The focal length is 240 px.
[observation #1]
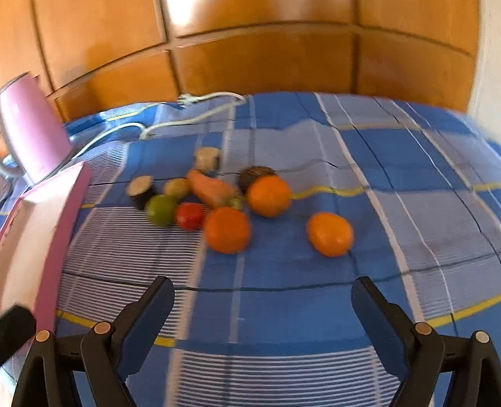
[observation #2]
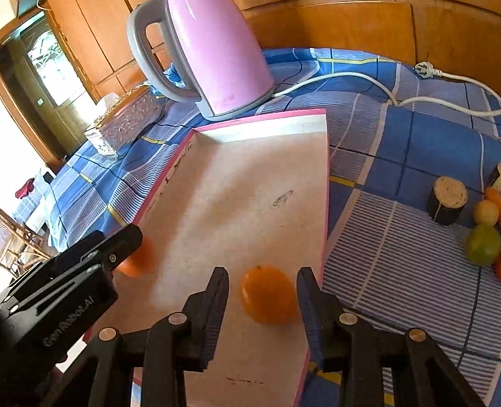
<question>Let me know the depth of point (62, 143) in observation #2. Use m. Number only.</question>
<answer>2.990</answer>
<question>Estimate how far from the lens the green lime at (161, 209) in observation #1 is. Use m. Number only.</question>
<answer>0.227</answer>
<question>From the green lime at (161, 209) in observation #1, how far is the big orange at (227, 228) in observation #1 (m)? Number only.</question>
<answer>0.079</answer>
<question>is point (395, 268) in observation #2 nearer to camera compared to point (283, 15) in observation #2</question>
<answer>yes</answer>
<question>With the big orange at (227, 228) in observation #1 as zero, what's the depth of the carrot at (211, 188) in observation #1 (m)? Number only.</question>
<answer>0.046</answer>
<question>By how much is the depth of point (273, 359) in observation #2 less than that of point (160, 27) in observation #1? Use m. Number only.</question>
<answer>0.244</answer>
